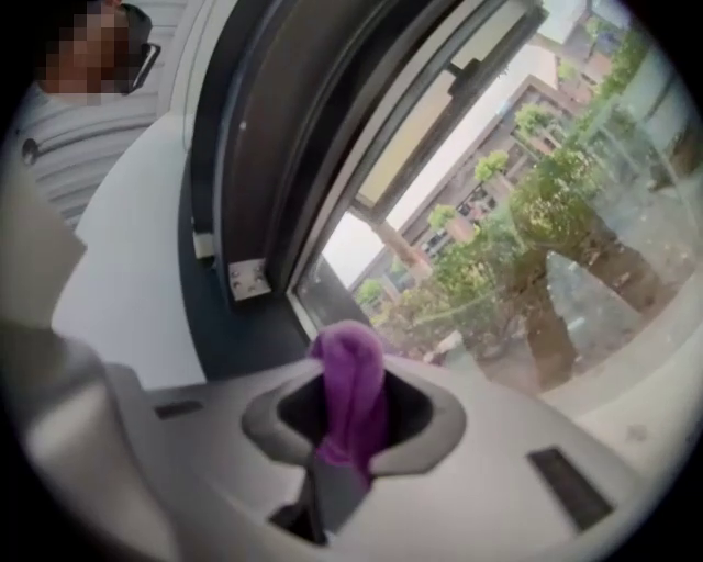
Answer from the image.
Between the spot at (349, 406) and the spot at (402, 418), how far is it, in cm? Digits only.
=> 2.8
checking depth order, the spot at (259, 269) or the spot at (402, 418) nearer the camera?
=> spot at (402, 418)
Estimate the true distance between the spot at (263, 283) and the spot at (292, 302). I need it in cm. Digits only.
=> 4.2
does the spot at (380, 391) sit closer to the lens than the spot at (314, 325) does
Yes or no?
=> yes
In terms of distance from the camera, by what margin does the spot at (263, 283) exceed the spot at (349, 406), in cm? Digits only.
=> 10.7
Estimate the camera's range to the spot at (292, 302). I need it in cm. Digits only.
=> 19.6
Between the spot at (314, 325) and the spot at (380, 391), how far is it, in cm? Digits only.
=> 12.9
